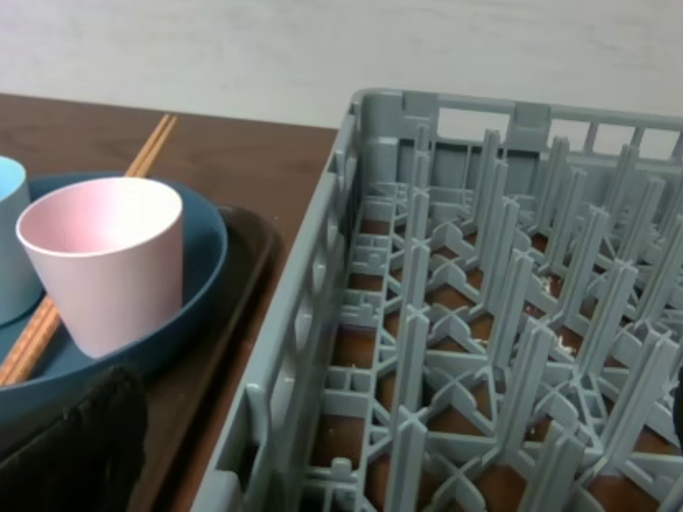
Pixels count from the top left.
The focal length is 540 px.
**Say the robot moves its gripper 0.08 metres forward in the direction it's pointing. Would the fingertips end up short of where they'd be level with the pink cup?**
yes

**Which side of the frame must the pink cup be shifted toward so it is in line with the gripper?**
right

